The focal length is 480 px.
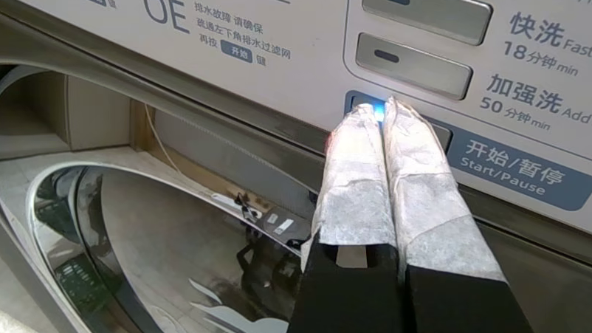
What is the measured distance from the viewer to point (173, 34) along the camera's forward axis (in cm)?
16.5

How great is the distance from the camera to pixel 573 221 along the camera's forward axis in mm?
131

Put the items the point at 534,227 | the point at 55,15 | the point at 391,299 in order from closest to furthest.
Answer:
the point at 391,299
the point at 534,227
the point at 55,15

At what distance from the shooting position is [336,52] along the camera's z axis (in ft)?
0.442

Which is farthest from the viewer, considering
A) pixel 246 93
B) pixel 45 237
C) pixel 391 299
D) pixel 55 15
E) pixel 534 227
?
pixel 45 237

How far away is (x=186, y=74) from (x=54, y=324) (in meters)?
0.841

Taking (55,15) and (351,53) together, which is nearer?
(351,53)

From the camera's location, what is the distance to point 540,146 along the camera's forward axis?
0.121 metres

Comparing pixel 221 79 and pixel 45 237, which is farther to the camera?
pixel 45 237

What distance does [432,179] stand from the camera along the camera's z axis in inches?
3.86

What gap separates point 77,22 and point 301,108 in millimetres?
101

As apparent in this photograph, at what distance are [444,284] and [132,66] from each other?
157 millimetres

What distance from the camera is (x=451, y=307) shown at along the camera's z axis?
0.234ft

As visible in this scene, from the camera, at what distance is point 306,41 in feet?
0.451

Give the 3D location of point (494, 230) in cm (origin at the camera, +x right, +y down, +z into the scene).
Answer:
(6.4, 2.1, 14.9)

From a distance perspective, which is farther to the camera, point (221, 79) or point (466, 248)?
point (221, 79)

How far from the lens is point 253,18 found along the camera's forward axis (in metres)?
0.142

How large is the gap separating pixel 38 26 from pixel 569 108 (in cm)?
20.9

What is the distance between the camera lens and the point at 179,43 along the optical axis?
0.166 meters

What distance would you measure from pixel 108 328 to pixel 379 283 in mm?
499

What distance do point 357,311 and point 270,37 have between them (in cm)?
9.5

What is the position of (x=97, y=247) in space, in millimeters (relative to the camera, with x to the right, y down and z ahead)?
(-188, 76, 475)

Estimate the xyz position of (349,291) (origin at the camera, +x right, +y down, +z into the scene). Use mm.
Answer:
(8, 19, 75)
